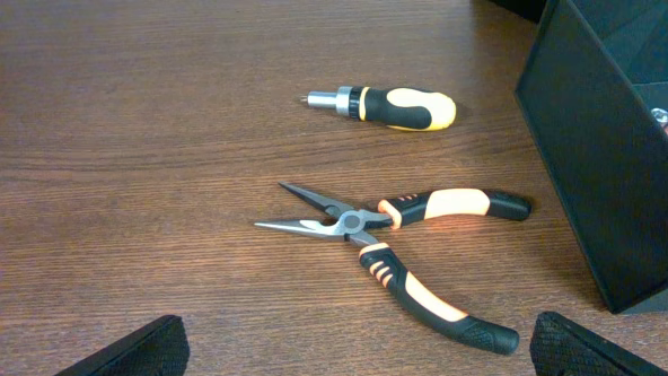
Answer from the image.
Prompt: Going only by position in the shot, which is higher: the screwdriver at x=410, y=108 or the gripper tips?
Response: the screwdriver at x=410, y=108

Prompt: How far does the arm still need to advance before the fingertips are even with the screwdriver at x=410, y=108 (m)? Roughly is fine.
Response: 0.18m

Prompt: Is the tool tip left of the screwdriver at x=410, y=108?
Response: yes

